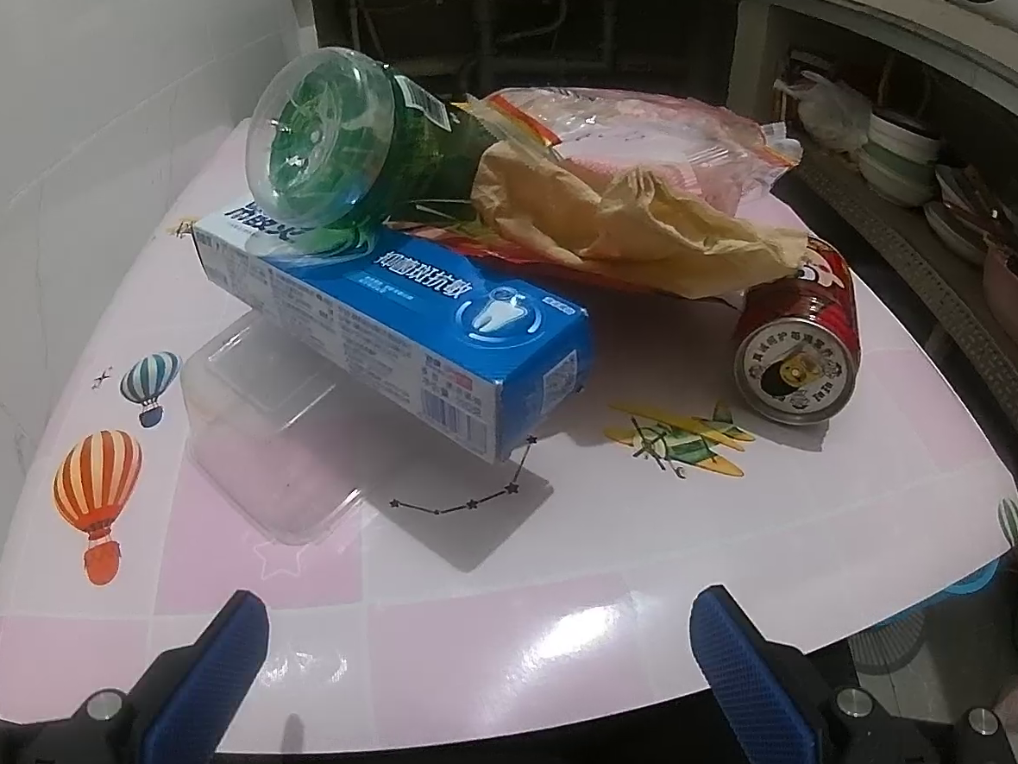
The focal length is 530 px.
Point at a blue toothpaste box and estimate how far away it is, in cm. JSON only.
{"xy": [480, 353], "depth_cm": 15.0}
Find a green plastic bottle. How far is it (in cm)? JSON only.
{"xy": [350, 143], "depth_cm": 15.7}
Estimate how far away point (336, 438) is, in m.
0.241
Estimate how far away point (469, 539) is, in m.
0.208
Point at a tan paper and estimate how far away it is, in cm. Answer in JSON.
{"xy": [633, 229], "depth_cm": 17.8}
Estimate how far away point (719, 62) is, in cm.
114.3
